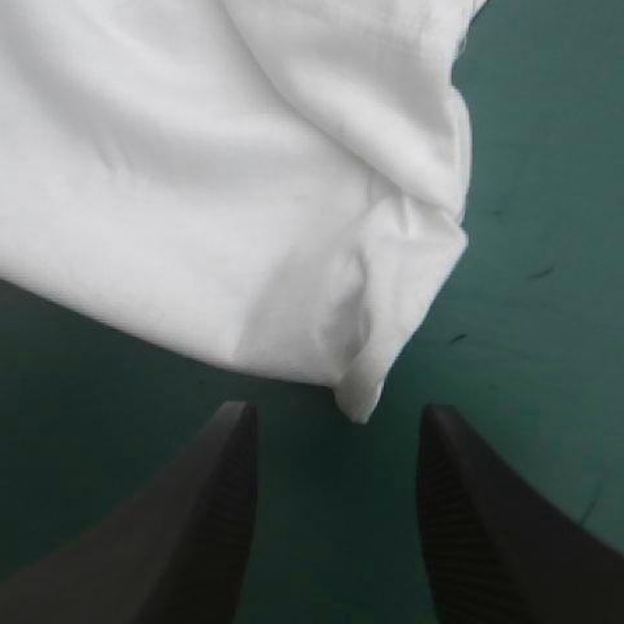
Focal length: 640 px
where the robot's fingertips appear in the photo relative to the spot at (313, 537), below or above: above
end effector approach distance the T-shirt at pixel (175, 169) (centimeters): 10
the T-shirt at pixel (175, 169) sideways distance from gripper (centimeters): left: 5
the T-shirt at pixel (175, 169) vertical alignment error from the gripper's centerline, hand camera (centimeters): up: 3
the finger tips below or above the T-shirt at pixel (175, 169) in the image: below
